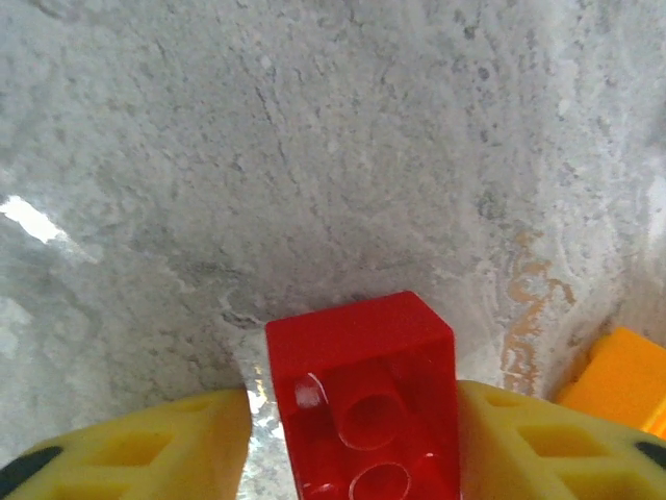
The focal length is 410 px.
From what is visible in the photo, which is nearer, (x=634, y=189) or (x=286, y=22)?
(x=286, y=22)

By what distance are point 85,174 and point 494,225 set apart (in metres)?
0.083

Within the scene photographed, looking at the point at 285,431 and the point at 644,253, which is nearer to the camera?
the point at 285,431

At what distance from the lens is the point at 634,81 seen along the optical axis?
0.294 ft

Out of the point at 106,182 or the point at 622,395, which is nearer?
the point at 106,182

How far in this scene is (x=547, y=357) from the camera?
108 mm

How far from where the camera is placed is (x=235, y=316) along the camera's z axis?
0.084 m

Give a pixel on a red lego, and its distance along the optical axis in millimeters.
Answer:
[359, 365], 73 millimeters

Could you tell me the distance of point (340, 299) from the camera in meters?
0.089

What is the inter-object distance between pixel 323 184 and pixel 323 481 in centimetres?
5.7

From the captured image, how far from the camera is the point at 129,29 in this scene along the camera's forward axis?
0.066 metres

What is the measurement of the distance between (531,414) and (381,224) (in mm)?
45

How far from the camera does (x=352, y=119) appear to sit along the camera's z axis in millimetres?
78

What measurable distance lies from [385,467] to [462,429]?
1.7cm

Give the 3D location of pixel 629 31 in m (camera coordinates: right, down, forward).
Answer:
(0.062, -0.046, 0.086)

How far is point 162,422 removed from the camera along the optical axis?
0.071 metres

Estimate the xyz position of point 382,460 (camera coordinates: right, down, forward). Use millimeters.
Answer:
(8, 39, 76)

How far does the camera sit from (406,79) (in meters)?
0.078
